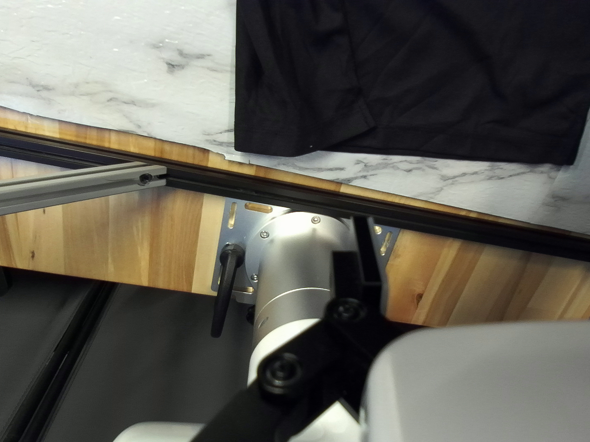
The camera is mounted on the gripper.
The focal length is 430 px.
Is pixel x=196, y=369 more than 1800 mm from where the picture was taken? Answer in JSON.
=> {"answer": false}
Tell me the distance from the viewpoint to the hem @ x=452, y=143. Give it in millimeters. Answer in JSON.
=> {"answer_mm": 408}
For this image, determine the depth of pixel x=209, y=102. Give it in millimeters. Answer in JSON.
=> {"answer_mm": 389}
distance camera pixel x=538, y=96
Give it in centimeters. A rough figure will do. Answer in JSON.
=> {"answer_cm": 39}
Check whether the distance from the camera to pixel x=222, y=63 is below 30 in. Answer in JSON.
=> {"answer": true}
